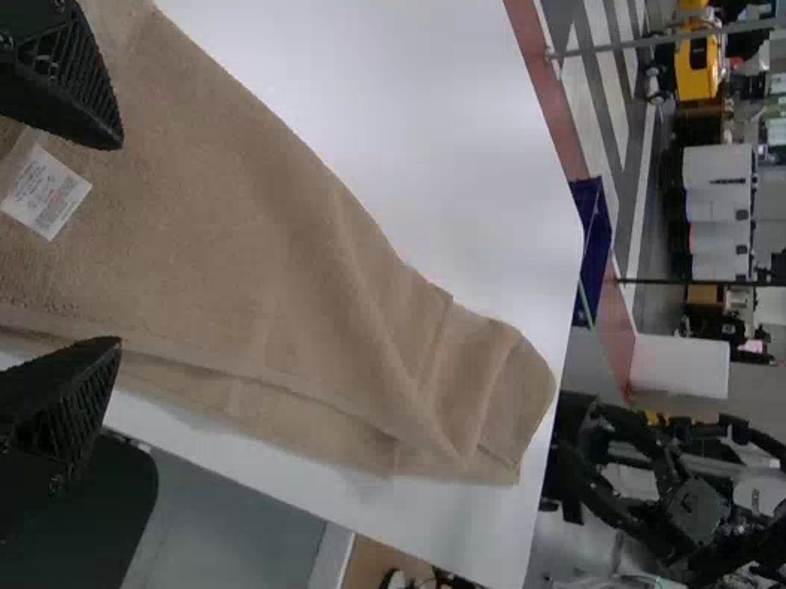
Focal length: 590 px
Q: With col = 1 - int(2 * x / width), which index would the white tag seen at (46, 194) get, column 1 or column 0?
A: column 1
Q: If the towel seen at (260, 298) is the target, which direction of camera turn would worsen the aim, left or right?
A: right
